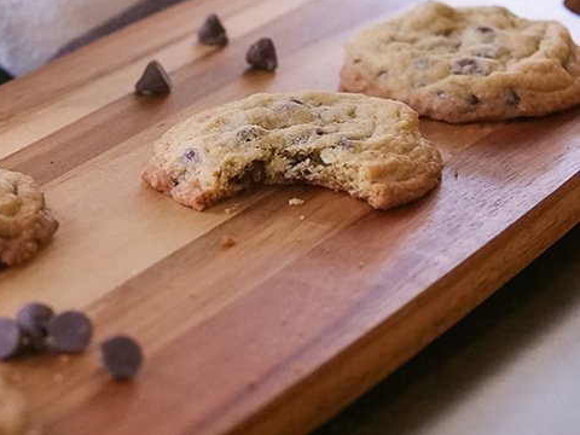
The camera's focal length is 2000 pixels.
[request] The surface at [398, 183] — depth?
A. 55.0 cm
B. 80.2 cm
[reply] A
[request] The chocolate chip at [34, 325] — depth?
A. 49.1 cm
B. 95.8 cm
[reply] A
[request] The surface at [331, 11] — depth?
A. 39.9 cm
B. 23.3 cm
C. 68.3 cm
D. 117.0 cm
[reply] C
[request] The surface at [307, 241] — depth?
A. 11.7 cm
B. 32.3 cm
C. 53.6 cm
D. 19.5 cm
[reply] C
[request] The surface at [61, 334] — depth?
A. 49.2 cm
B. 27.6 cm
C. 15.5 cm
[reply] A
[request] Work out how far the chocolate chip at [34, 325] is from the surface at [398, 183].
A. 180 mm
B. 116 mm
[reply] B
